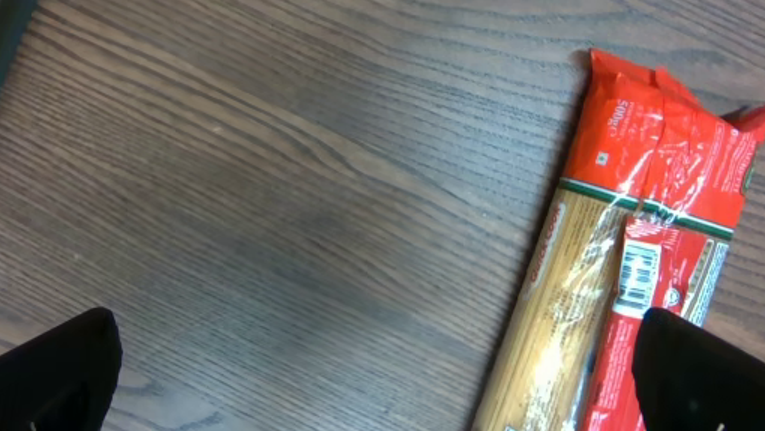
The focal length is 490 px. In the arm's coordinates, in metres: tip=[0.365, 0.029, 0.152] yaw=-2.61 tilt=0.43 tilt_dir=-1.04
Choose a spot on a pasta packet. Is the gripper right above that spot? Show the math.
Pasta packet: at (659, 167)
Going straight down, the gripper lands at: (368, 222)
Error right in the image: about 0.129 m
Error up in the image: about 0.031 m
Image right, in the arm's axes = (cos(yaw), sin(yaw)) = (cos(-2.61), sin(-2.61)) = (-0.862, -0.507)
Image up, in the arm's axes = (-sin(yaw), cos(yaw)) = (0.507, -0.862)
Move = error right * image right + error up * image up = 0.129 * (-0.862, -0.507) + 0.031 * (0.507, -0.862) = (-0.095, -0.092) m
Goal = tip + move = (0.365, 0.029) + (-0.095, -0.092) = (0.270, -0.063) m
Length of the move = sqrt((-0.095)^2 + (-0.092)^2) = 0.132 m
Lined up (within 0.02 m)? 0.132 >= 0.02, so no
